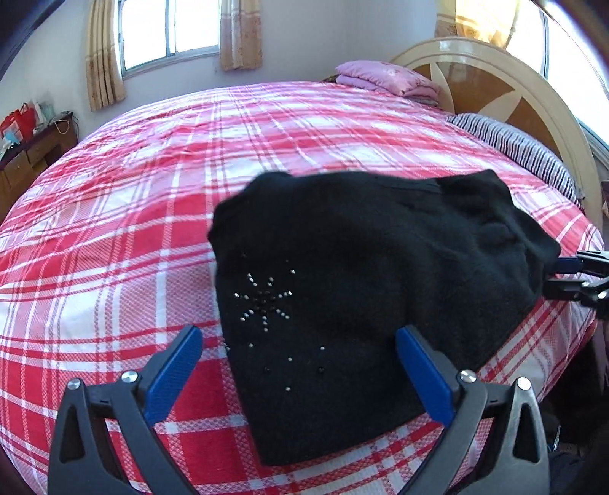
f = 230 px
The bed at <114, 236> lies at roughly 16.8cm from the camera.
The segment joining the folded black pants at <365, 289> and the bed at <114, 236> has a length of 21.5cm.
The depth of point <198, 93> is 88.1cm.
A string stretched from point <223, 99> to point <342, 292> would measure 83.2cm.
